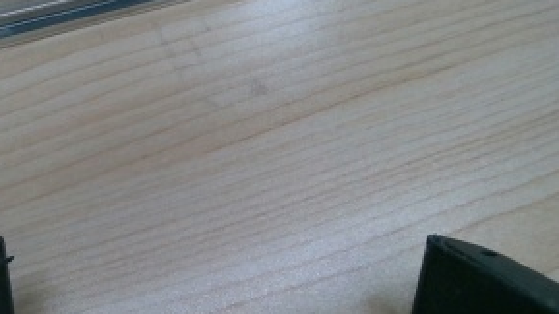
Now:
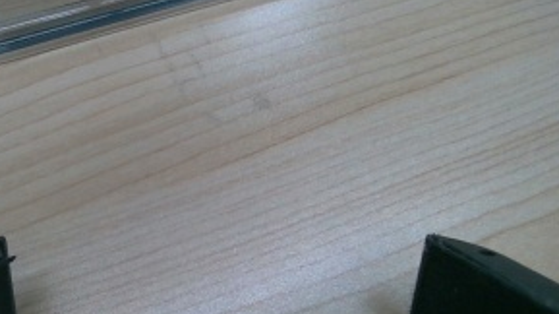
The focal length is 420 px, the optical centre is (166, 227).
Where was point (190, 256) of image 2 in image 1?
[183, 234]
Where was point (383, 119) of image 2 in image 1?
[378, 107]
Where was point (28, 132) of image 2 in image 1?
[29, 113]
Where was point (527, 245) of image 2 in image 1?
[514, 231]
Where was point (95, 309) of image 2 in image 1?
[89, 282]
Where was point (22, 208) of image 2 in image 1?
[21, 185]
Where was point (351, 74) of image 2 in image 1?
[347, 63]
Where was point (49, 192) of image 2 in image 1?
[48, 171]
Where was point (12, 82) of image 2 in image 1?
[15, 64]
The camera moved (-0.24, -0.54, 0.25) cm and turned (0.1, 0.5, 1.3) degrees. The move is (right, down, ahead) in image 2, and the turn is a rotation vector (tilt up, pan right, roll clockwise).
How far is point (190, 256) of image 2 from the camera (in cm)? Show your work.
Match in image 1: (183, 234)
Lens distortion: small
With the camera's turn undone = (183, 234) rotated by (-0.1, -0.5, -1.3) degrees = (179, 234)
Disparity in y = 234 - 256 = -22 px
Pixels from centre = 234 - 227 = 7 px
Depth = (focal length · move down - pixels from centre · move ahead) / disparity = (420 · (-0.54) - 7 · 0.25) / (-22) = (-226.8 - 1.75) / (-22) = -228.55 / (-22) = 10.4 cm
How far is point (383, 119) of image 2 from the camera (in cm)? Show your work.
Match in image 1: (378, 107)
Lens distortion: small
With the camera's turn undone = (378, 107) rotated by (-0.1, -0.5, -1.3) degrees = (371, 104)
Disparity in y = 104 - 119 = -15 px
Pixels from centre = 104 - 227 = -123 px
Depth = (focal length · move down - pixels from centre · move ahead) / disparity = (420 · (-0.54) - (-123) · 0.25) / (-15) = (-226.8 - (-30.75)) / (-15) = -196.05 / (-15) = 13.1 cm
